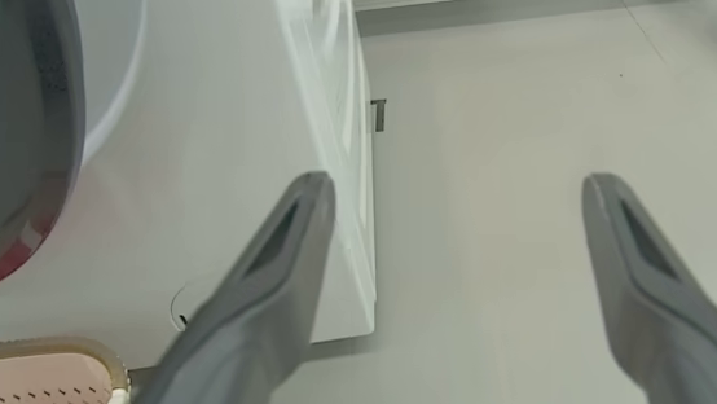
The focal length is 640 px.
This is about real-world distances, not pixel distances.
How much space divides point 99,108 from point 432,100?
541mm

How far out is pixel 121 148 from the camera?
43.0 centimetres

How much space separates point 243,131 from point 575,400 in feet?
1.14

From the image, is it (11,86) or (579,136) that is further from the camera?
(579,136)

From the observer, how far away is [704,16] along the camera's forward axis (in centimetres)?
93.7

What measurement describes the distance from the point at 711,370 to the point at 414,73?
90.5cm

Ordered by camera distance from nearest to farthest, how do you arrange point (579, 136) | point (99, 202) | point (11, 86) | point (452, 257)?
point (11, 86) → point (99, 202) → point (452, 257) → point (579, 136)

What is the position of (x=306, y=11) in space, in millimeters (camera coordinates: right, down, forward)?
(-33, -122, 401)

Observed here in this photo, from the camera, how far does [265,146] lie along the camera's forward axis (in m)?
0.43

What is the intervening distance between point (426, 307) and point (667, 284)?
0.56 meters

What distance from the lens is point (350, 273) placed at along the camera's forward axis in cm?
52.5

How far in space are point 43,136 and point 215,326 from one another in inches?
10.78

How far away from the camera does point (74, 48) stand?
0.28 m

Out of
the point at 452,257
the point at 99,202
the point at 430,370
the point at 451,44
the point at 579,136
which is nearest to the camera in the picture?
the point at 99,202

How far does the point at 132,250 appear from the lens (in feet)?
1.63

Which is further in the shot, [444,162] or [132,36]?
[444,162]

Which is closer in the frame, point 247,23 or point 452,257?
point 247,23

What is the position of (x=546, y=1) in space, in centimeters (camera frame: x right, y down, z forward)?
(32.4, -34.5, 104.3)

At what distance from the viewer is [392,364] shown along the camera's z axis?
58.8 cm

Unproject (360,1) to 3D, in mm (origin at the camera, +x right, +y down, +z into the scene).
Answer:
(3, -324, 1011)

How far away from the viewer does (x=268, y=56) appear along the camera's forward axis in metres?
0.38

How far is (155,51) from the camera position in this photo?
38.1cm

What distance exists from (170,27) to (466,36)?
707mm
